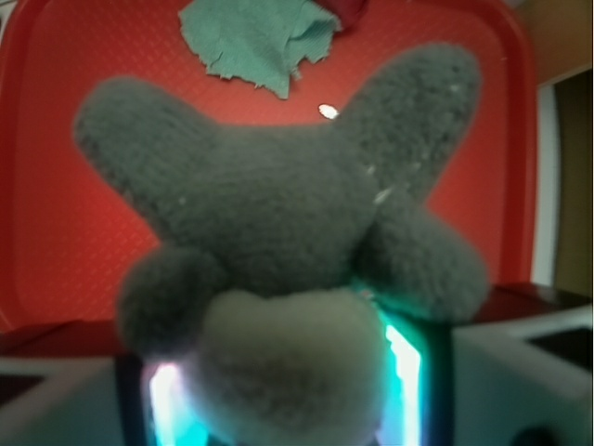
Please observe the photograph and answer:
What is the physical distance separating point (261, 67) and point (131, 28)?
0.097m

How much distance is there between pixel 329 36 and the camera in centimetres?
20.5

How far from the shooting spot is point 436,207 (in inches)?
8.70

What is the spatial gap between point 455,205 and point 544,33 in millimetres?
150

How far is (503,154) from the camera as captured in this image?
0.224m

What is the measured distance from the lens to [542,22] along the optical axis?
202 mm

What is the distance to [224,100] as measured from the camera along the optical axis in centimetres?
20.9

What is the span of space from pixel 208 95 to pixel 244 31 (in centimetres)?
4.8

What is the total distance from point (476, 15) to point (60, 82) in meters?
0.314

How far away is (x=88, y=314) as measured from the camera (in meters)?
0.208

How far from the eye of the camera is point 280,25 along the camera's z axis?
7.56 inches

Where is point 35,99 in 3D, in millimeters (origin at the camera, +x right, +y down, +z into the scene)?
(-175, -91, 201)

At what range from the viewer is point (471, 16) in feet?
0.716

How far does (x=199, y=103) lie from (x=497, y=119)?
223mm

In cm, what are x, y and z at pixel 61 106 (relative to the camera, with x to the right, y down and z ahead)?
(-15.5, -8.5, 20.2)

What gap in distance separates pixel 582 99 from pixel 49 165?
16.26 inches

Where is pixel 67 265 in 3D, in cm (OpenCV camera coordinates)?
(-15.1, 2.6, 20.7)

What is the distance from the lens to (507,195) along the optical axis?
0.224 metres
